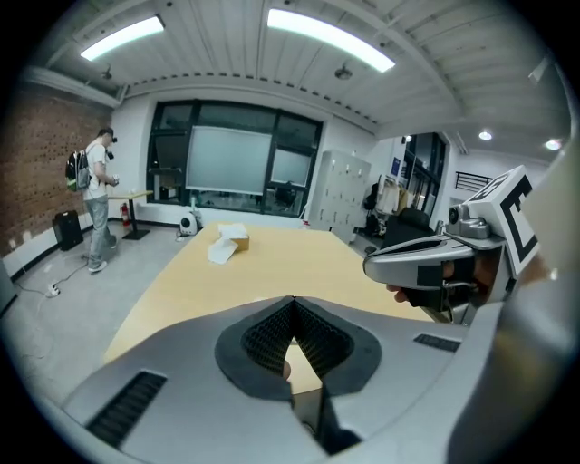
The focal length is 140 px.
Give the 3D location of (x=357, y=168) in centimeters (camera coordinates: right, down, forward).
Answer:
(115.0, -108.9, 212.8)

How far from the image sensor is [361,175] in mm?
2195

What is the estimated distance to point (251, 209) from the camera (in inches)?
109.47

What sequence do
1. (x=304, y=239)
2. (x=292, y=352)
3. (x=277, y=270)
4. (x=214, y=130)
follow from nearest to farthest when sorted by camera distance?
(x=292, y=352), (x=277, y=270), (x=304, y=239), (x=214, y=130)

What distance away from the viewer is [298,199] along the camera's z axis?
114.92 inches

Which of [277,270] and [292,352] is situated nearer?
[292,352]

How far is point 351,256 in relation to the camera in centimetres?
76.2

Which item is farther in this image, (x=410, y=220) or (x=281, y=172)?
(x=281, y=172)

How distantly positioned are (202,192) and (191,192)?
0.237m

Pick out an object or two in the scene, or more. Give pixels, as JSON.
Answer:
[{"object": "person", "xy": [94, 195]}]

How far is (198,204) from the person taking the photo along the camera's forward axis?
8.126 ft

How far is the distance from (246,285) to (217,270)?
0.429 ft

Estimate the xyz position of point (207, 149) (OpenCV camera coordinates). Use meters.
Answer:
(-1.562, -1.525, 2.101)

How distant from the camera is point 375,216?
2.943m

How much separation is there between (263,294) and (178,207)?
9.052 ft

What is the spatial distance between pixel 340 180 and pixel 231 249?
2.133 m

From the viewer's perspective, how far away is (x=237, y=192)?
2533 millimetres

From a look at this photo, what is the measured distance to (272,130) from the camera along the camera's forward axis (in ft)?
7.449
